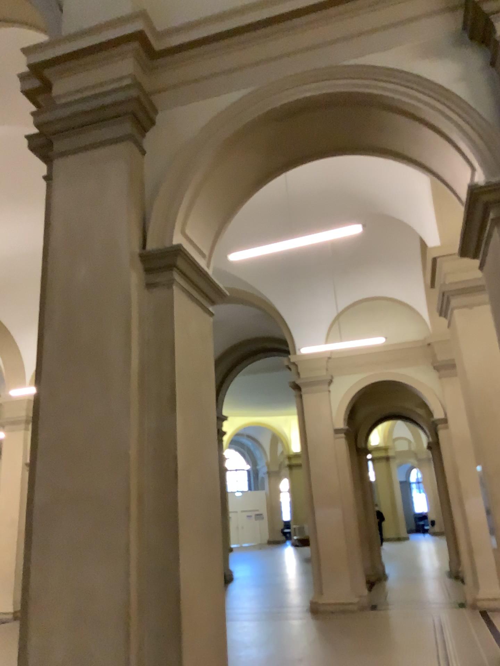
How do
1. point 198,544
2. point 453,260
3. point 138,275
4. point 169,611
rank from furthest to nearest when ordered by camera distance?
point 453,260
point 138,275
point 198,544
point 169,611

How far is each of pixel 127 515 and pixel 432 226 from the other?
8.10ft

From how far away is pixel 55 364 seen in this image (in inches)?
119

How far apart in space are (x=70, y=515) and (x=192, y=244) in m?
1.74

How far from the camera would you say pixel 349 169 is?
3.86 meters

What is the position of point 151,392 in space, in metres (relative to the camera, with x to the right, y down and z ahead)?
(-0.54, 0.37, 3.01)

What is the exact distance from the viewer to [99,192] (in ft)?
10.8

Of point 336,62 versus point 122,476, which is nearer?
point 122,476

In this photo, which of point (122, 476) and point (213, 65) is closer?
point (122, 476)

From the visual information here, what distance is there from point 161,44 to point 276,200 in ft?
4.25

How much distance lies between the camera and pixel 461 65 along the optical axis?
10.0 feet

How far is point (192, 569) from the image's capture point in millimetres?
2834

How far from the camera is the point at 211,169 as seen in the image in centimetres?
349

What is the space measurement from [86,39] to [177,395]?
2392 millimetres

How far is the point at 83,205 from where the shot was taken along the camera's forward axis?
3.31 meters

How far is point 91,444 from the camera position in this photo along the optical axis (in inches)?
111

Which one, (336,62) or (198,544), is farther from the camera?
(336,62)

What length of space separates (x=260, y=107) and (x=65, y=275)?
156cm

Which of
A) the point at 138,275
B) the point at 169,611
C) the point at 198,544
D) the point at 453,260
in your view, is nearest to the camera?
the point at 169,611

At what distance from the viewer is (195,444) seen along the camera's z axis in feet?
9.95

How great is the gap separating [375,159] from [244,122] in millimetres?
953

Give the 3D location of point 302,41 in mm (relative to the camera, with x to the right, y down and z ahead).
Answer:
(333, -1780, 3410)

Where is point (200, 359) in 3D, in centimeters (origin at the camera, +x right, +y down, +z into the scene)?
(-29, 20, 329)
